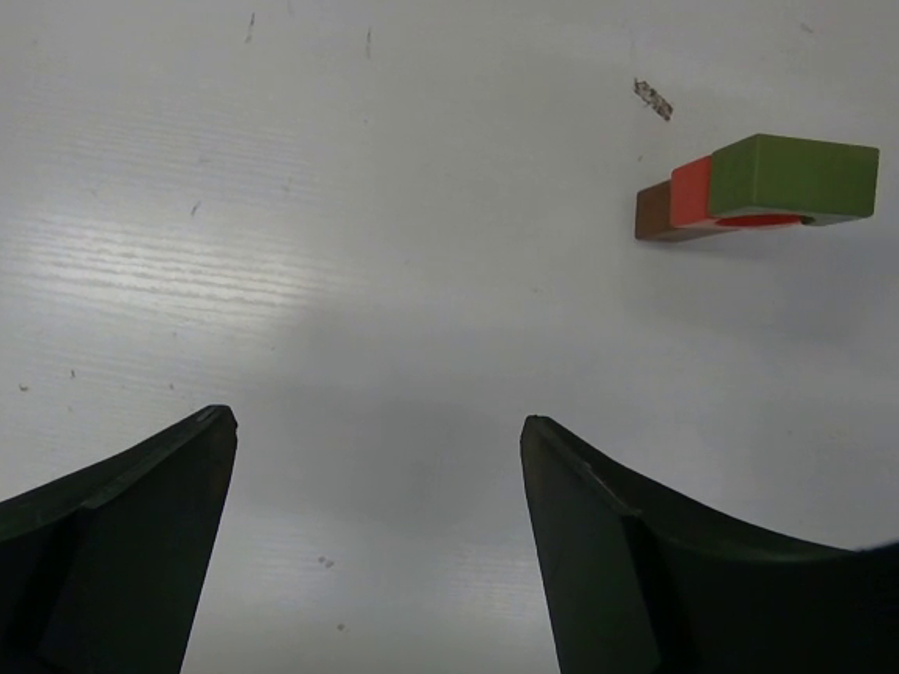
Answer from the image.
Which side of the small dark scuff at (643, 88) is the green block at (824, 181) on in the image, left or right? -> Right.
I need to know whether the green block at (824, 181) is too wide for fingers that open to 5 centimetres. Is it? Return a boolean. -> False
